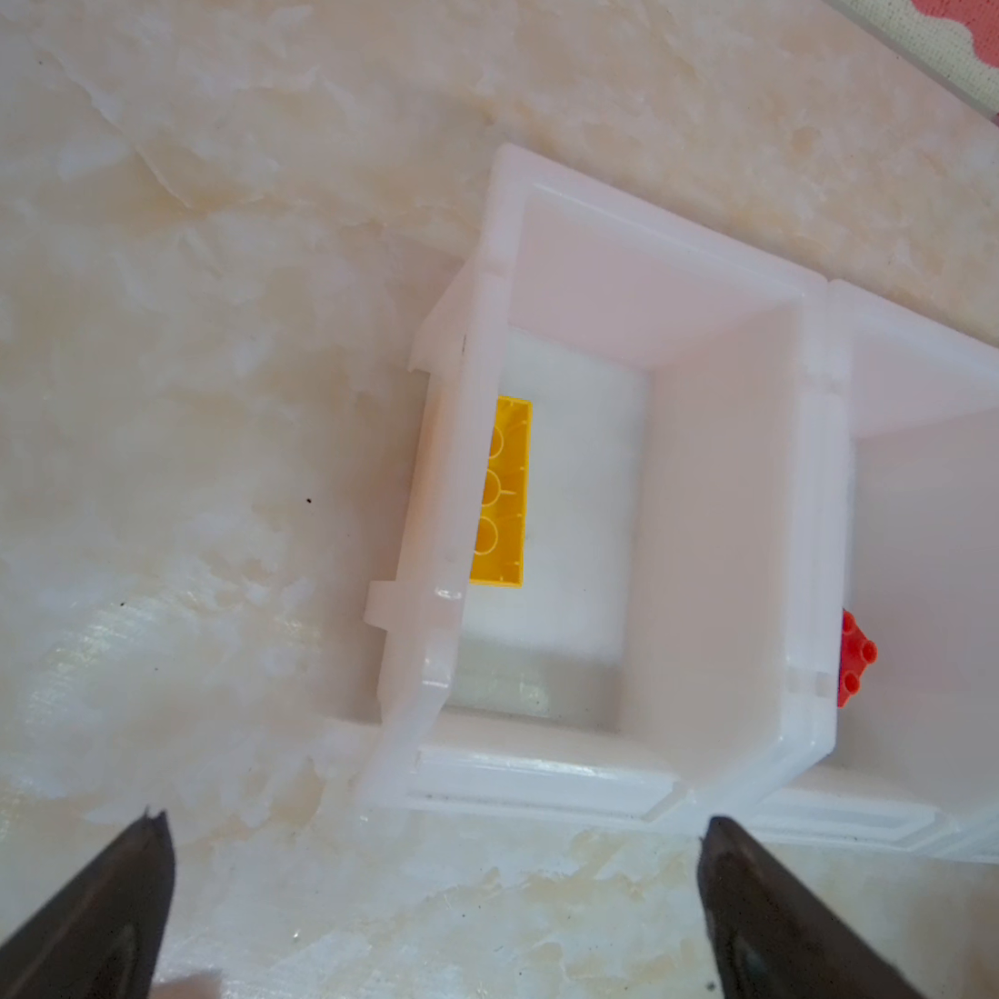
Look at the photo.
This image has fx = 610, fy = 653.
required lateral move for the yellow lego at pixel (504, 493):
right
end effector to the yellow lego at pixel (504, 493) axial:
13.6 cm
